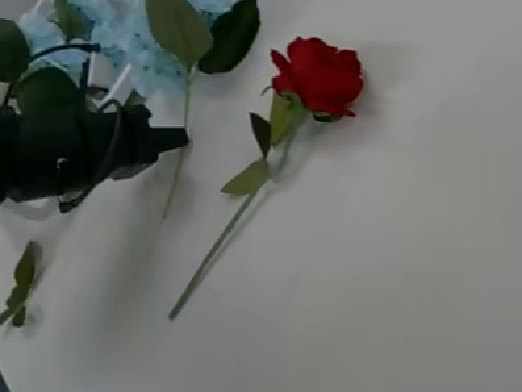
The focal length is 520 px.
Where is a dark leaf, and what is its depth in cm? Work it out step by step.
Position in the image: (233, 36)
Opposite edges: (219, 72), (245, 0)
Size in the image = √((245 - 219)² + (72 - 0)²) = 77 px
Real size ≈ 10.1 cm
Distance from the camera = focal length · real size / size in the image = 520 · 10.1 / 77 = 68.2 cm
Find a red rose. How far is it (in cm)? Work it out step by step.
Position in the image: (318, 76)
Opposite edges: (276, 77), (360, 77)
Size in the image = 360 - 276 = 84 px
Real size ≈ 7.7 cm
Distance from the camera = focal length · real size / size in the image = 520 · 7.7 / 84 = 47.7 cm
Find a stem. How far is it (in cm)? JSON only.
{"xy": [232, 225], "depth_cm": 52.6}
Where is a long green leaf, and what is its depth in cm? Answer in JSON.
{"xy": [170, 17], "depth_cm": 60.5}
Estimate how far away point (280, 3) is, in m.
0.638
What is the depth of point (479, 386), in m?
0.331
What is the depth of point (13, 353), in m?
0.681
